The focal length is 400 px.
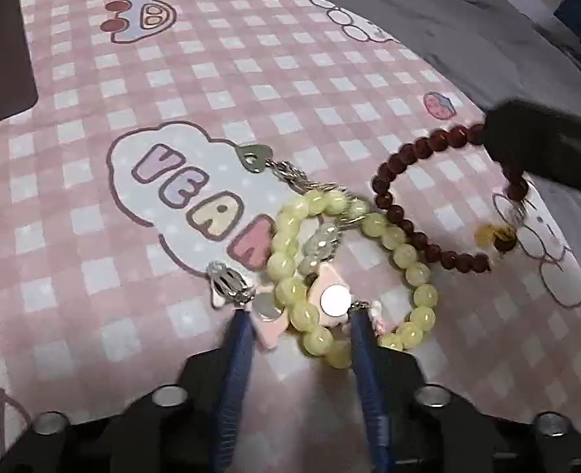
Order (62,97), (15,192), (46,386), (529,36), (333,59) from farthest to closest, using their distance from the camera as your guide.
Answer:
1. (529,36)
2. (333,59)
3. (62,97)
4. (15,192)
5. (46,386)

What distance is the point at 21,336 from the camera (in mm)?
109

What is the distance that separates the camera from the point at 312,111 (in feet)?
0.633

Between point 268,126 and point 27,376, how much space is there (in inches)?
5.64

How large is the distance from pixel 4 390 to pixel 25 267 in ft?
0.145

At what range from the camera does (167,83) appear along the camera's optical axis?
0.182 meters

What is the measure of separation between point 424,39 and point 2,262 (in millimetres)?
779

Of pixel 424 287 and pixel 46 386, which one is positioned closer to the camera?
pixel 46 386

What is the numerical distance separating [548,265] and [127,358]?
194 mm

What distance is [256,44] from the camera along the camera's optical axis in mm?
217

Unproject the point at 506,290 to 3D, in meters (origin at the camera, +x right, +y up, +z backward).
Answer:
(0.097, -0.025, -0.162)

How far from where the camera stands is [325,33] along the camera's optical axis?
0.789 ft

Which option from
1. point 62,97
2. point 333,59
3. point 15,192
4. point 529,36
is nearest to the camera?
point 15,192

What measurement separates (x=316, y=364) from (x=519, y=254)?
0.118 metres

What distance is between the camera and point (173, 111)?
174 mm

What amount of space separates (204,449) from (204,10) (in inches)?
9.74

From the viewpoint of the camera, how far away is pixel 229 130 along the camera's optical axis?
0.174 meters

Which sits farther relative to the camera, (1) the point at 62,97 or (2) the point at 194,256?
(1) the point at 62,97

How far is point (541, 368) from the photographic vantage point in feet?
0.476

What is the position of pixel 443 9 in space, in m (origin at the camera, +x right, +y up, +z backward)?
(0.354, 0.524, -0.785)

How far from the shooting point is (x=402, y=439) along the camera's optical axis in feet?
0.227

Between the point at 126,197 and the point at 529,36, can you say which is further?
the point at 529,36

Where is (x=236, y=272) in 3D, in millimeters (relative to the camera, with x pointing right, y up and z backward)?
(-19, -13, -140)
